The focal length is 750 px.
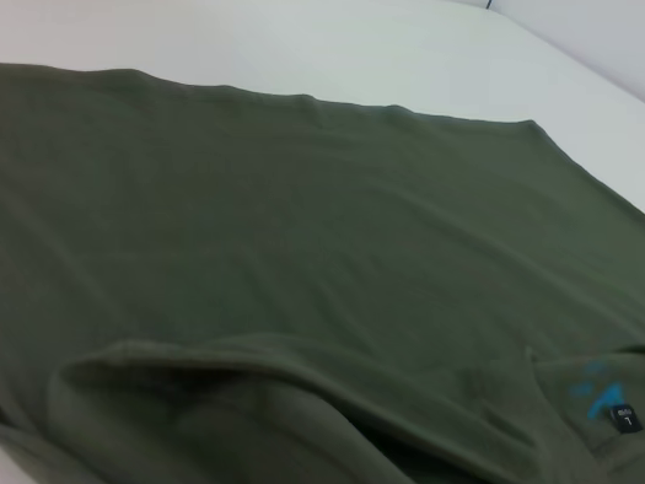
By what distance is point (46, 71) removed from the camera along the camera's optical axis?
466mm

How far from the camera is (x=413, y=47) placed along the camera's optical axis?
0.808 m

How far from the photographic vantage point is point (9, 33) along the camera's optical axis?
503 mm

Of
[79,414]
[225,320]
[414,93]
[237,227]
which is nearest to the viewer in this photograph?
[79,414]

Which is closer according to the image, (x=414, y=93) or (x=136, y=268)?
(x=136, y=268)

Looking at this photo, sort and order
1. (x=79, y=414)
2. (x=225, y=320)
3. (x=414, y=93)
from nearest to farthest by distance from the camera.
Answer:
(x=79, y=414), (x=225, y=320), (x=414, y=93)

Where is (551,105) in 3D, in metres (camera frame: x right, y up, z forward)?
(0.237, 0.143, 0.785)

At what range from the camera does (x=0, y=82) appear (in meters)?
0.435

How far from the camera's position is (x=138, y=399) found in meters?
0.270

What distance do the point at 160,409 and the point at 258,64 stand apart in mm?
400

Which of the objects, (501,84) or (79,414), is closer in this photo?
(79,414)

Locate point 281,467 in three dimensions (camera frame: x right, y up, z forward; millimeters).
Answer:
(-14, -77, 259)

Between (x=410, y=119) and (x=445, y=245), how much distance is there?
0.190 meters

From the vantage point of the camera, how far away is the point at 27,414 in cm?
24.9

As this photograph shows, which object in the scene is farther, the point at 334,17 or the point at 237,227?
the point at 334,17

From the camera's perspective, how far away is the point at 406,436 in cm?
29.6

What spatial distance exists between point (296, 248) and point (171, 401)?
5.32 inches

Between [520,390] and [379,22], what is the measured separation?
1.930ft

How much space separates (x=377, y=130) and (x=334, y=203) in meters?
0.138

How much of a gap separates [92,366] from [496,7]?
0.984 metres

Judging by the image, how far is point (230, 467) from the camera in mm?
260

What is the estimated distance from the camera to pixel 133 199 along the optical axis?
1.241 ft

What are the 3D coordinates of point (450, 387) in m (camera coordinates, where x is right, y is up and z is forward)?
(0.056, -0.064, 0.335)
